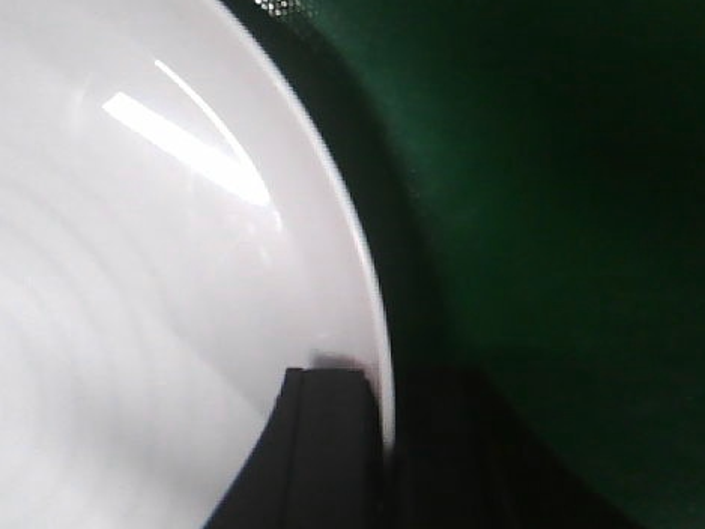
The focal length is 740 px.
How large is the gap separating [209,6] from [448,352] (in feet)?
0.23

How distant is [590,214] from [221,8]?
6.6cm

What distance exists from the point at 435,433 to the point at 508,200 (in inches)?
1.74

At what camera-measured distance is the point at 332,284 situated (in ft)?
0.38

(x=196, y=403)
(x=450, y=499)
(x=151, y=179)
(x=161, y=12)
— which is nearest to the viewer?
(x=450, y=499)

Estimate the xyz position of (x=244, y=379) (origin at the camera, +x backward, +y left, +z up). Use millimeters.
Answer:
(-144, 21, -22)

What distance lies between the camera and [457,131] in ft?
0.40

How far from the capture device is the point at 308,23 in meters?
0.12

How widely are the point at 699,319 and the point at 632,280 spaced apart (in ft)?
0.04

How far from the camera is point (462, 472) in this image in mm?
91

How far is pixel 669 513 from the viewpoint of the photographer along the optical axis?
130 millimetres

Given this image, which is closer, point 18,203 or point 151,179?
point 151,179

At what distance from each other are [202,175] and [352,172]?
2.6cm

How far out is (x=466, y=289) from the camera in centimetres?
12.8

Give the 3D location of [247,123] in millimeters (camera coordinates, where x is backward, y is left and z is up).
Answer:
(-113, 16, 22)

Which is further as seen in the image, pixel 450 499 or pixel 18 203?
pixel 18 203

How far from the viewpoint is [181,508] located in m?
0.15

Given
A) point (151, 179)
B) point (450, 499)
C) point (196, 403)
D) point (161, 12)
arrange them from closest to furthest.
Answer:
point (450, 499) → point (161, 12) → point (151, 179) → point (196, 403)

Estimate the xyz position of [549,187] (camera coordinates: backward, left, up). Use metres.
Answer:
(-0.122, -0.033, 0.013)

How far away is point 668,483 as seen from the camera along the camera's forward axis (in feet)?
0.42

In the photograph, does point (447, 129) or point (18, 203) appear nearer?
point (447, 129)

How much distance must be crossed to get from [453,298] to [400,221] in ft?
0.05

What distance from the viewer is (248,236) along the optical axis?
0.13 meters
